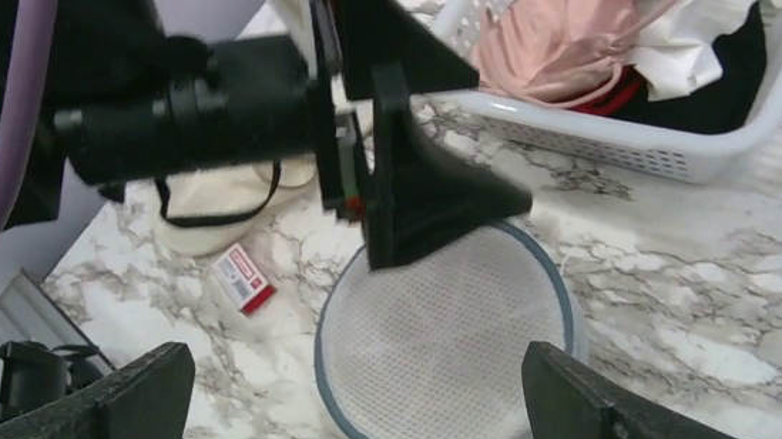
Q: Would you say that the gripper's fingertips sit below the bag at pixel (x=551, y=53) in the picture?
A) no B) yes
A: B
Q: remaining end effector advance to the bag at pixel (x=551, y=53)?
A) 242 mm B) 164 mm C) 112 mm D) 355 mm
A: D
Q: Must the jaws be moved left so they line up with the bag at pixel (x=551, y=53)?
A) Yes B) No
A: B
